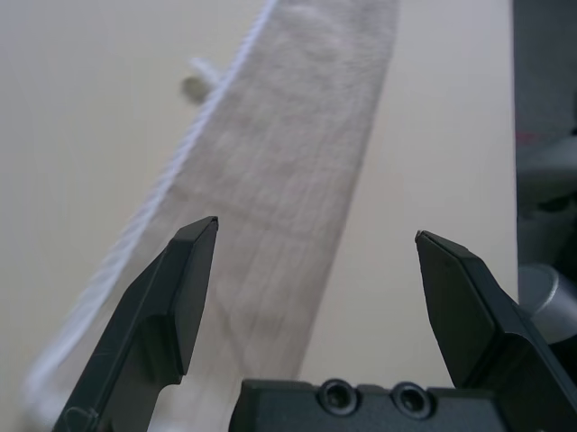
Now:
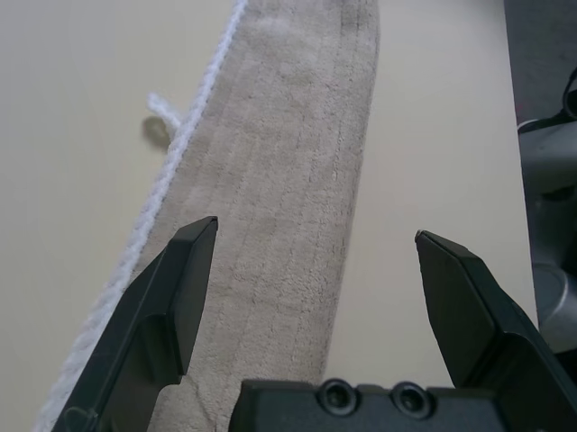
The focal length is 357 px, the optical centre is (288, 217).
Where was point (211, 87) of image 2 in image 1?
[246, 55]
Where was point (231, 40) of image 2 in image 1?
[267, 20]
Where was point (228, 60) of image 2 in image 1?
[263, 35]
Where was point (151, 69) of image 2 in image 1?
[195, 38]
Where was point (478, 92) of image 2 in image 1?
[483, 81]
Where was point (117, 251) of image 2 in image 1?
[153, 177]
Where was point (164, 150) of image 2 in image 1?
[201, 103]
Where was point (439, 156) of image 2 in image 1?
[441, 130]
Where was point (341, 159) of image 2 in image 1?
[353, 122]
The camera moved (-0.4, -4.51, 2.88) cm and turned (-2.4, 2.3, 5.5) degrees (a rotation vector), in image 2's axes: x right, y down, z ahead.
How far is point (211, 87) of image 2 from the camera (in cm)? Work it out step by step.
In image 1: (246, 55)
Lens distortion: small
Without the rotation = (246, 55) rotated by (2.4, -2.3, -5.5) degrees = (214, 41)
Disparity in y = 41 - 87 = -46 px
Pixels from centre = 41 - 217 = -176 px
Depth = (focal length * move down - pixels from centre * move ahead) / disparity = (357 * (-4.51) - (-176) * 2.88) / (-46) = (-1610.07 - (-506.88)) / (-46) = -1103.19 / (-46) = 24.0 cm
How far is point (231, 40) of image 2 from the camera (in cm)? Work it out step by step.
In image 1: (267, 20)
Lens distortion: small
Without the rotation = (267, 20) rotated by (2.4, -2.3, -5.5) degrees = (232, 3)
Disparity in y = 3 - 40 = -37 px
Pixels from centre = 3 - 217 = -214 px
Depth = (focal length * move down - pixels from centre * move ahead) / disparity = (357 * (-4.51) - (-214) * 2.88) / (-37) = (-1610.07 - (-616.32)) / (-37) = -993.75 / (-37) = 26.9 cm
